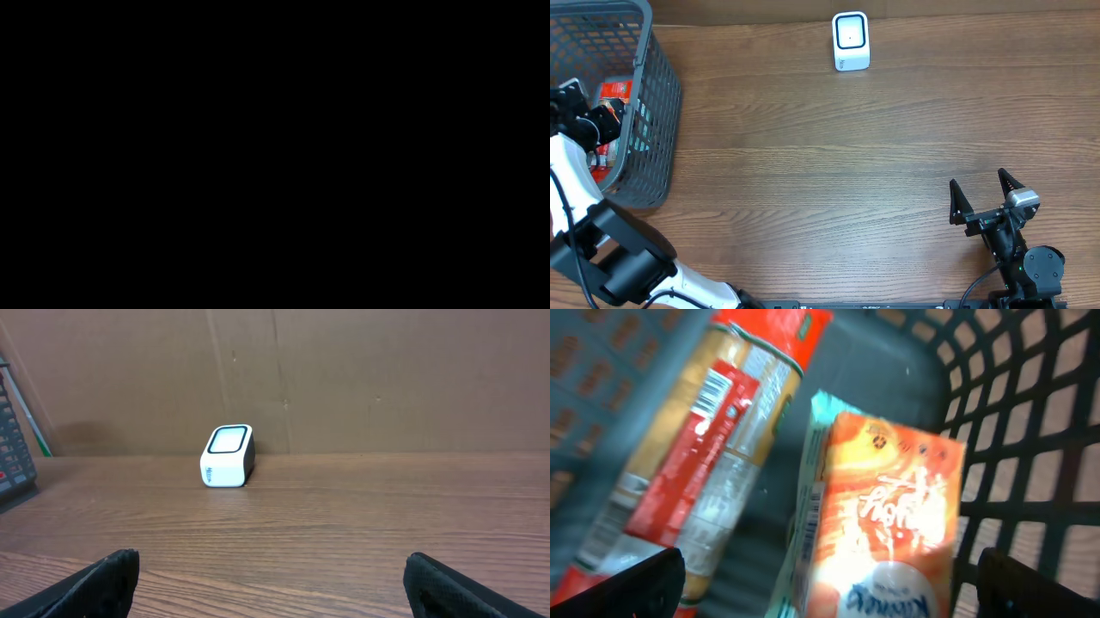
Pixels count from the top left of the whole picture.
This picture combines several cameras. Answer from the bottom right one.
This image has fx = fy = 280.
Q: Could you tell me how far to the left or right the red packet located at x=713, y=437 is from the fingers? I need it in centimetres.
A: Left 7.4 centimetres
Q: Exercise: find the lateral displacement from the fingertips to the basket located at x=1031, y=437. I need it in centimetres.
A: Right 11.1 centimetres
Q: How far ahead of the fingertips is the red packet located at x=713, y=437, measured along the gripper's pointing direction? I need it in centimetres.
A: 10.3 centimetres
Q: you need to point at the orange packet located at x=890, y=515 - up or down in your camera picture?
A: Up
